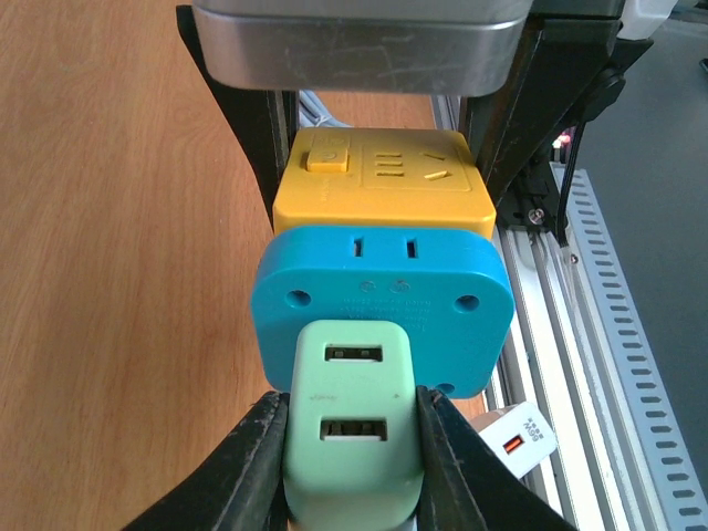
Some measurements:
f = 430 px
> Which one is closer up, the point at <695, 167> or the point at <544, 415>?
the point at <544, 415>
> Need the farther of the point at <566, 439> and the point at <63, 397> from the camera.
the point at <566, 439>
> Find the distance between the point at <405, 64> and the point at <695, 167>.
56.5 cm
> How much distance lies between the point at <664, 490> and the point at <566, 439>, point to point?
7.7 cm
